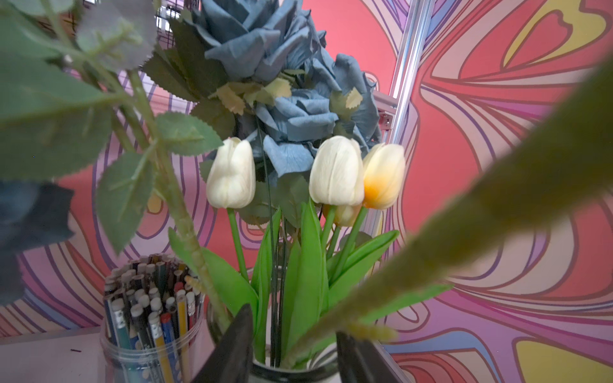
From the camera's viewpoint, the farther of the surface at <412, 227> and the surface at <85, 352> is the surface at <412, 227>.
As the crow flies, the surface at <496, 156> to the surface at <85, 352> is 66.0 cm.
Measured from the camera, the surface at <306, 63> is 16.0 cm away.
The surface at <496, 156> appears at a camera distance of 32.6 cm.
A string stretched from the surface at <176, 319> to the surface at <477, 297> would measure 39.9 cm.
